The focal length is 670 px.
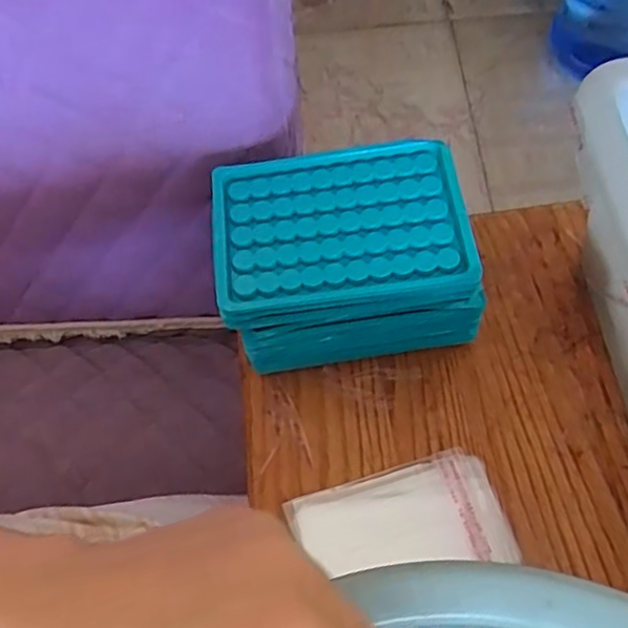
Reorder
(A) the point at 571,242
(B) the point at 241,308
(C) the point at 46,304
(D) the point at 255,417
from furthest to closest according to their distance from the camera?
(C) the point at 46,304
(A) the point at 571,242
(D) the point at 255,417
(B) the point at 241,308

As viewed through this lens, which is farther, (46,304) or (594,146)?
(46,304)

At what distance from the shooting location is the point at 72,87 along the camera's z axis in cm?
35.4

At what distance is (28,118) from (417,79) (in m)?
0.943

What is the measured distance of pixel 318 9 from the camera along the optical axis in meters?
1.270

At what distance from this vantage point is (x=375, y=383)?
39.2cm

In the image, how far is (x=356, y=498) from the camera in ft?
1.190

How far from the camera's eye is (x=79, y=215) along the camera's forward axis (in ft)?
1.401

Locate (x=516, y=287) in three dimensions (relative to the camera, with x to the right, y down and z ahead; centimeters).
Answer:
(12.5, -1.7, 41.6)

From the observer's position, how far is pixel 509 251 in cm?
42.5

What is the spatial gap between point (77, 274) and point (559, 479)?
0.342 m

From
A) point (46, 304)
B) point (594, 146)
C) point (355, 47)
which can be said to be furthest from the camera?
point (355, 47)

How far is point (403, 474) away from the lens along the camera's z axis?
366mm

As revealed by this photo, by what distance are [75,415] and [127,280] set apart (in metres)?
0.108

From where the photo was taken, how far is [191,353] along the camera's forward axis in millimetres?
529

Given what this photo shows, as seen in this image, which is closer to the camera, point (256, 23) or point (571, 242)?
point (256, 23)

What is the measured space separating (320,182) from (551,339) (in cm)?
16.6

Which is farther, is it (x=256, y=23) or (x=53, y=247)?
(x=53, y=247)

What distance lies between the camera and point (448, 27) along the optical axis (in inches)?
48.06

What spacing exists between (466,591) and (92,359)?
0.381m

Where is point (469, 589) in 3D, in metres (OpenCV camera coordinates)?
(0.051, 0.091, 0.221)

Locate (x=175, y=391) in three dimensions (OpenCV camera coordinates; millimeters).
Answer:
(-103, 58, 501)

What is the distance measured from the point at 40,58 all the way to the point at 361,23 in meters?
1.022
